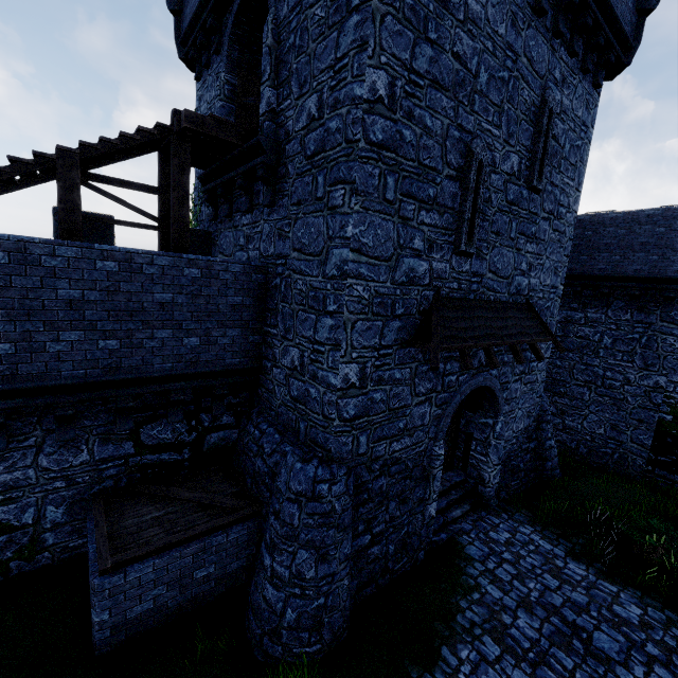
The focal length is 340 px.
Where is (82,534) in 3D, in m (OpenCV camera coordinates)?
(-5.56, 4.23, 7.33)

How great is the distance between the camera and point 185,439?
832cm

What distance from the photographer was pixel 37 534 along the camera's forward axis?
684 centimetres

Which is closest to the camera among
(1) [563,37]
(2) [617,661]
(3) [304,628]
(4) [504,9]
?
(3) [304,628]

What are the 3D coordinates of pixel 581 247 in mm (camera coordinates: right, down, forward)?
(10465, -3962, 14656)

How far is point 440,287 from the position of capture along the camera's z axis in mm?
7520

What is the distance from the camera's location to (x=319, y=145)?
6387 mm

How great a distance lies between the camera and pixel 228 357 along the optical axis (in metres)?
8.08

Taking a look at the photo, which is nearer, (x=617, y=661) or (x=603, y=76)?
(x=617, y=661)

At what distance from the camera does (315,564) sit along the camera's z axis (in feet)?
19.7

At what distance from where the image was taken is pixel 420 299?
720 centimetres

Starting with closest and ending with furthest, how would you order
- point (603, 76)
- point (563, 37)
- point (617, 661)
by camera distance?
point (617, 661) → point (563, 37) → point (603, 76)

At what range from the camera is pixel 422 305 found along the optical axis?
287 inches

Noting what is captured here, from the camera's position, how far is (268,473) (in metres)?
7.21

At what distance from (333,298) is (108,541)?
238 inches

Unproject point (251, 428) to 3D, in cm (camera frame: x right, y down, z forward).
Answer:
(-217, 222, 841)

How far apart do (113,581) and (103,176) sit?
27.4 feet

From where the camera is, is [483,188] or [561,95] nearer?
[483,188]

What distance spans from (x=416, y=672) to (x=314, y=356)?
564 centimetres

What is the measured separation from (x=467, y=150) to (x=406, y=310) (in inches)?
145

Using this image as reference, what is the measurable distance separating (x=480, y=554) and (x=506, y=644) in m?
2.33

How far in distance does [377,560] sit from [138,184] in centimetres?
1042

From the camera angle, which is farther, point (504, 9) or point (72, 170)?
point (504, 9)
